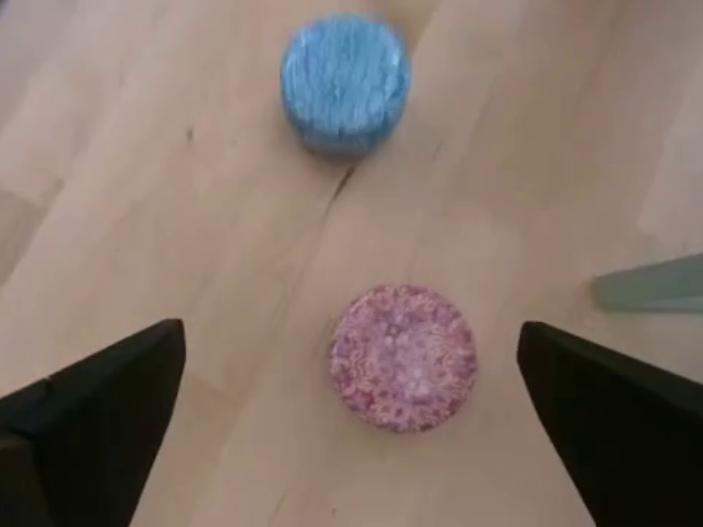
> I need to know which of the point at [350, 444] and the pink tin at [403, 356] is farther from the camera.
point at [350, 444]
> How far back from the lens is the point at [495, 131] in millimeters? A rough figure will do.
264
> Not the pixel distance, the real one: how far is the pink tin at [403, 356] from the point at [110, 212] in millimeters? A rough figure will do.
169
> Please report the distance between the lens and the point at [132, 145]. (in millimeters) A rough figure will do.
252
> I'd like the distance from the camera to the point at [110, 212]. (in millimeters) A rough figure will do.
244
> Judge whether the point at [593, 476] lies more than 200 millimetres away from the camera. Answer yes or no.
No.
> Could you work out the distance between the point at [350, 444] and the point at [132, 145] in millimeters? A rough figure will do.
194
